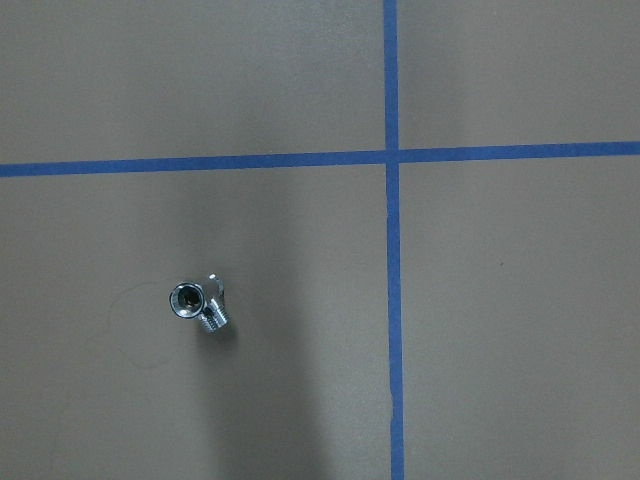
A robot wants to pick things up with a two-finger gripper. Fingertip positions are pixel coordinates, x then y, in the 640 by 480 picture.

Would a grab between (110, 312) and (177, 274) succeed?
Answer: No

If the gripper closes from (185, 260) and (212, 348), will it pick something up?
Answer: Yes

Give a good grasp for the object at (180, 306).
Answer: [[164, 312], [243, 288]]

